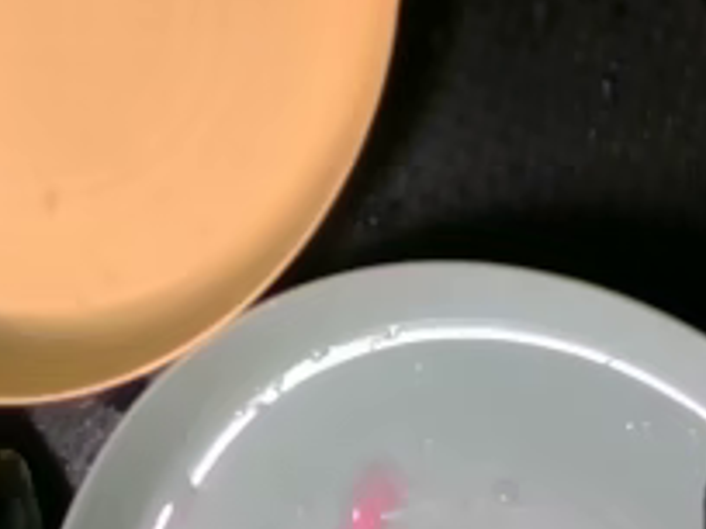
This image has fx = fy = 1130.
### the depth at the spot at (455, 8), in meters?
0.230

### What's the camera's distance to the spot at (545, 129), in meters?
0.228

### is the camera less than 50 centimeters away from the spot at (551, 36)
Yep.

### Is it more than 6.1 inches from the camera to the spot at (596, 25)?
Yep.

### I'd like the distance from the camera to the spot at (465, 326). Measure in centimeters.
22.2

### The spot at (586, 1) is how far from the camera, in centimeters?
22.3

